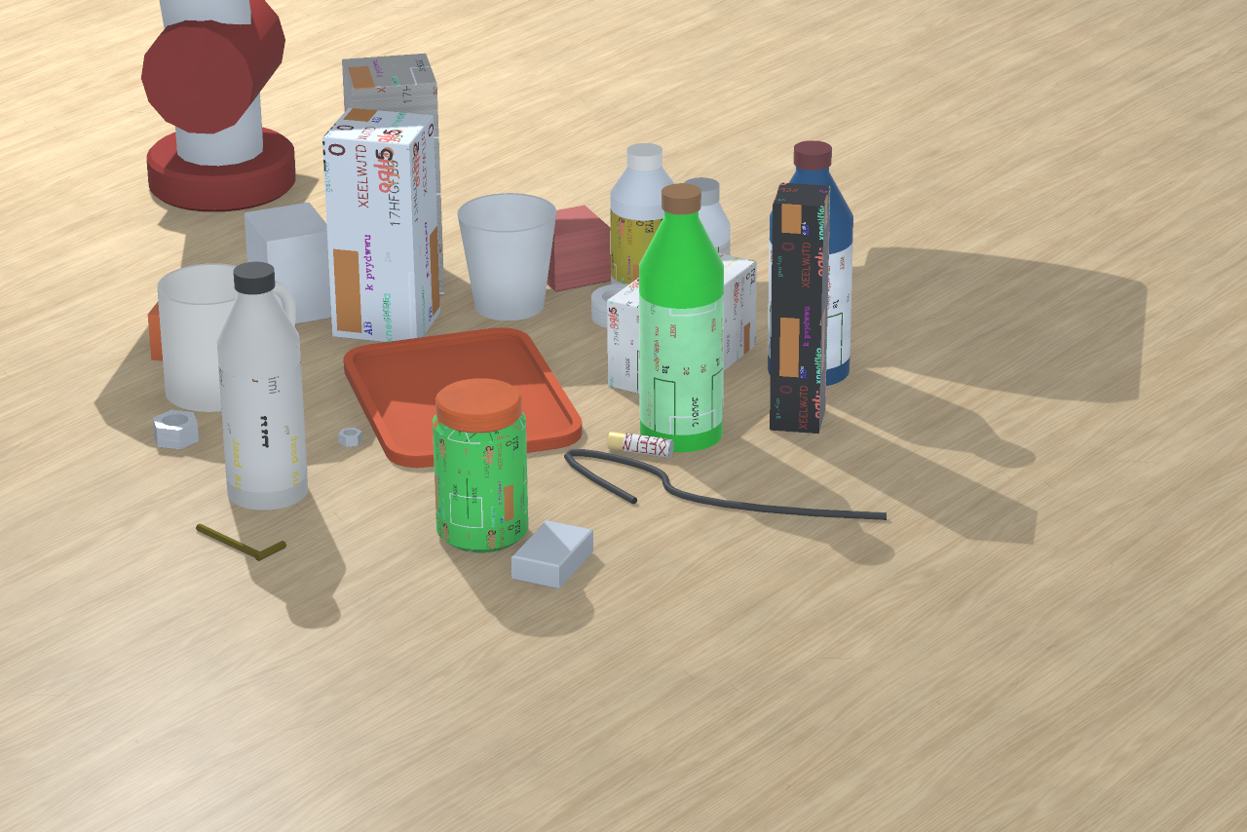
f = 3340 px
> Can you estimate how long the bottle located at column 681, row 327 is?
around 0.21 m
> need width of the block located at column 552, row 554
around 0.05 m
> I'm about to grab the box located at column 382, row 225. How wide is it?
around 0.09 m
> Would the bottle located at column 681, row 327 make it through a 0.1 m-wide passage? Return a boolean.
true
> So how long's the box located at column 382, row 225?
around 0.19 m
